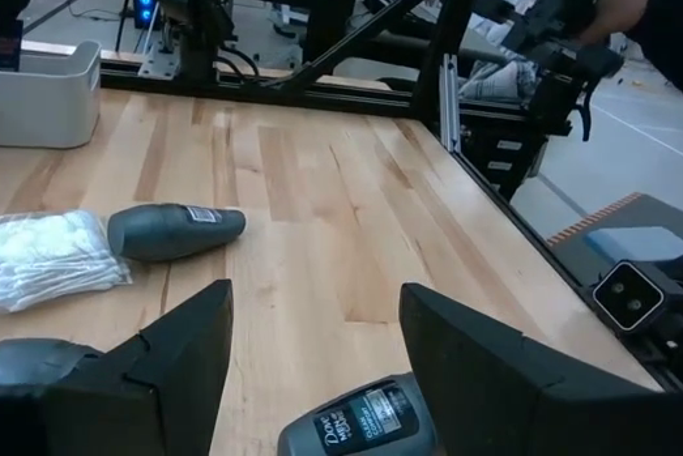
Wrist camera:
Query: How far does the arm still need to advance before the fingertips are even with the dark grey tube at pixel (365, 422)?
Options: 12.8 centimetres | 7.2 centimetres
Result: 7.2 centimetres
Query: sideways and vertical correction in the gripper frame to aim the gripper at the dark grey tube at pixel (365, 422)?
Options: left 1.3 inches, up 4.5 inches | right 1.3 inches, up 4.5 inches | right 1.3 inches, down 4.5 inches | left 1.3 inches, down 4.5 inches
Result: right 1.3 inches, down 4.5 inches
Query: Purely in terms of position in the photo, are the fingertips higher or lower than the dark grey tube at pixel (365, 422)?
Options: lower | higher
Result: higher
